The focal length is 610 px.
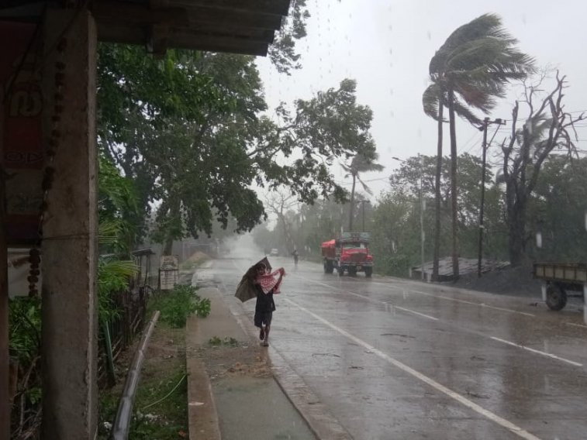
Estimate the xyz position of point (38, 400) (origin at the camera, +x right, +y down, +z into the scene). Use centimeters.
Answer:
(-182, 129, 437)

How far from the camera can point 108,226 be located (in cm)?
560

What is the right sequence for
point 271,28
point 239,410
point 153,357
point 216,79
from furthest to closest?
1. point 216,79
2. point 153,357
3. point 239,410
4. point 271,28

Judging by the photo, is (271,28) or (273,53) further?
(273,53)

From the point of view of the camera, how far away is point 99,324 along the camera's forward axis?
687cm

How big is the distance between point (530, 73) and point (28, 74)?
2856cm

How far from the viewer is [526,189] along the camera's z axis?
31.6 metres

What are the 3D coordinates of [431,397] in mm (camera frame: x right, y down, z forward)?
(1705, 2198, 7535)

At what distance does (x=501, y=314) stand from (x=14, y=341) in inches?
615

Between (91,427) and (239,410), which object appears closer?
(91,427)

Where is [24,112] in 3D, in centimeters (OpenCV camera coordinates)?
(-166, -66, 379)

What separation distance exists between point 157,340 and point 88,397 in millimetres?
8204

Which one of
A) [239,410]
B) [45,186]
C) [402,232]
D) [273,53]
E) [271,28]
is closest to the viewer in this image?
[45,186]

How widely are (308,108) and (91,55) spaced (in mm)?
22765

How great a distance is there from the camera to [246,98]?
22.2 meters

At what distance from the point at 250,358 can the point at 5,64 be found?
22.0 feet

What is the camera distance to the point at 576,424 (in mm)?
6428

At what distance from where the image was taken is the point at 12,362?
12.1ft

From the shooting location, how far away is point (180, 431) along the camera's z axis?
19.5ft

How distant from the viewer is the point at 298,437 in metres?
5.61

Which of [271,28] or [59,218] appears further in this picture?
[271,28]

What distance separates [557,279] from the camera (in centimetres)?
1872

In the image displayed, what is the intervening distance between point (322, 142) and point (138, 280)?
50.2 feet
